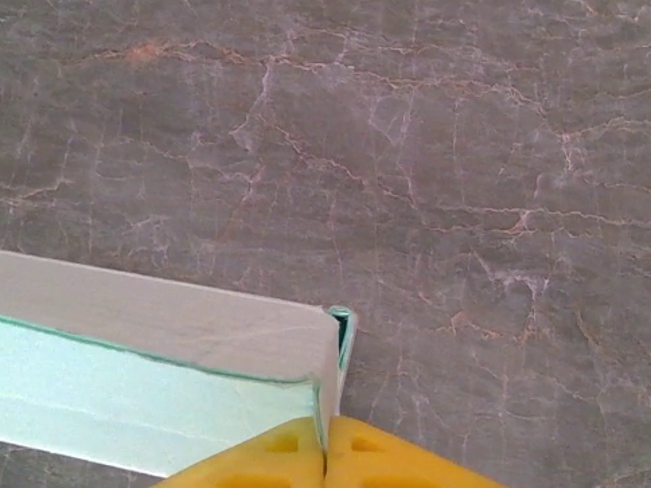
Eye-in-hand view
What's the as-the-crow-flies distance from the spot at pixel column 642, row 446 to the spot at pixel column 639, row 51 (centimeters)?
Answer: 19 centimeters.
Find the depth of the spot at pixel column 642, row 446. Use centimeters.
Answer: 22 centimeters.
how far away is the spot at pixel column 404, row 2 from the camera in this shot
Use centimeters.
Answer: 26 centimeters.
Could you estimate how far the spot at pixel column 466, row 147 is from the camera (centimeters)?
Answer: 25 centimeters.
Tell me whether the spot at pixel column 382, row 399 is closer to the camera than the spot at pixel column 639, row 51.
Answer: Yes.
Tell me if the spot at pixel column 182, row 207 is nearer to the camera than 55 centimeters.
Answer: Yes.
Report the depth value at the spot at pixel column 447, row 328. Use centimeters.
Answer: 23 centimeters.
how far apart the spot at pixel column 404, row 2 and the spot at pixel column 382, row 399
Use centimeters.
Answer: 19 centimeters.
